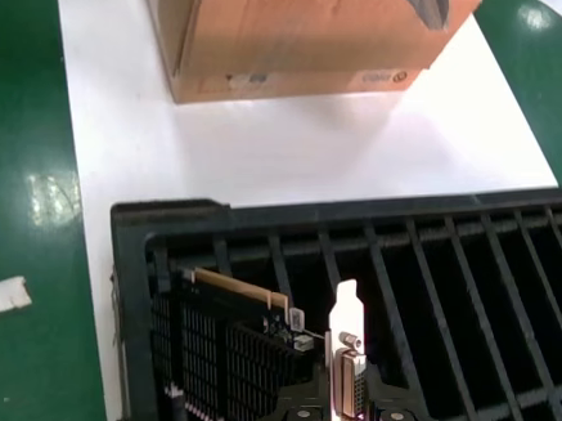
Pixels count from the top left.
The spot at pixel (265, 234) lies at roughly three hundred fifty-nine millimetres from the camera.
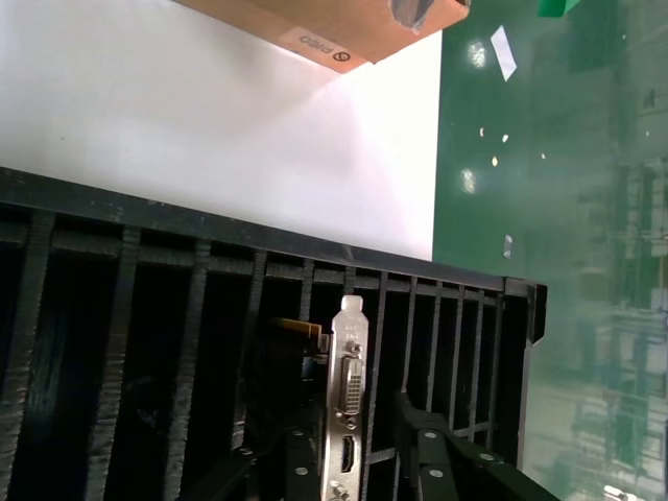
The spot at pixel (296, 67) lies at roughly four hundred thirty-five millimetres from the camera.
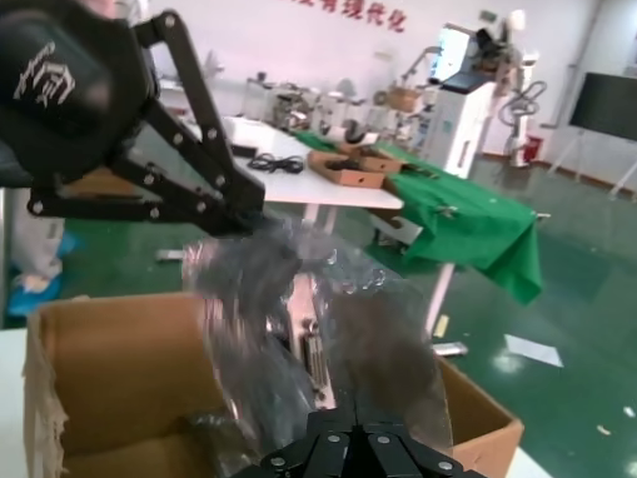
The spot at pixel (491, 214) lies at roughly one thousand seven hundred sixty-two millimetres from the camera.
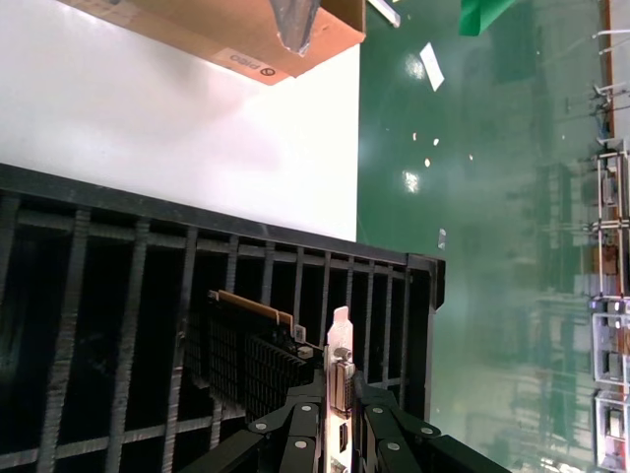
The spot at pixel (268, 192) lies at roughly five hundred seventeen millimetres from the camera.
